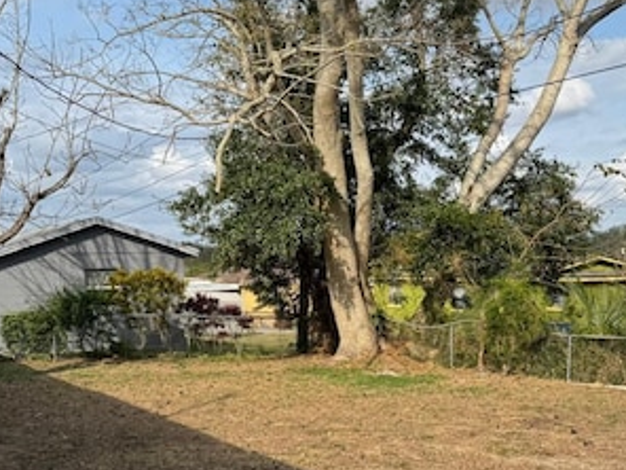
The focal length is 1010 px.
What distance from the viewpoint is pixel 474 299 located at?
17221 mm

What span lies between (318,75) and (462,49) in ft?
12.4

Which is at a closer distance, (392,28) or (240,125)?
(240,125)

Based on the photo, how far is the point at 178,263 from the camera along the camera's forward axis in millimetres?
27856

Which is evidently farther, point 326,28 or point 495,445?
point 326,28

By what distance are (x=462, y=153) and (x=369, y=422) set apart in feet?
36.0

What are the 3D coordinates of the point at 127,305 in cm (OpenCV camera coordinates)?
(-393, 151, 2133)

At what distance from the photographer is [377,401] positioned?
519 inches

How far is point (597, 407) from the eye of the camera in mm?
12277

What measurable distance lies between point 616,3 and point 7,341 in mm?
14270

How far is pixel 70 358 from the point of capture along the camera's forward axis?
66.2 feet

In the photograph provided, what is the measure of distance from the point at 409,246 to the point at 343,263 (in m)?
1.59

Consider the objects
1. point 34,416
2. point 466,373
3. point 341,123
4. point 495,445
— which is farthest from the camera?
point 341,123

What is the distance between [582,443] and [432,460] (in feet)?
5.93

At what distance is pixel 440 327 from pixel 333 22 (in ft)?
18.8

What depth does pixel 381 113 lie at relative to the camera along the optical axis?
20.6 m

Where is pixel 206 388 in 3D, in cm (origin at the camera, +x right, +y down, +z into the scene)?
(-158, 227, 1483)

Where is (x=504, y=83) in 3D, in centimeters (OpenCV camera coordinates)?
(388, -305, 2069)

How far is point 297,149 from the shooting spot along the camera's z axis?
18.8 m

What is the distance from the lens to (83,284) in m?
27.2

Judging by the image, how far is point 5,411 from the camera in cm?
1220

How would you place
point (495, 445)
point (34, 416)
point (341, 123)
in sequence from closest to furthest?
1. point (495, 445)
2. point (34, 416)
3. point (341, 123)

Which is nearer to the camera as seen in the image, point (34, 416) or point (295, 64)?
point (34, 416)
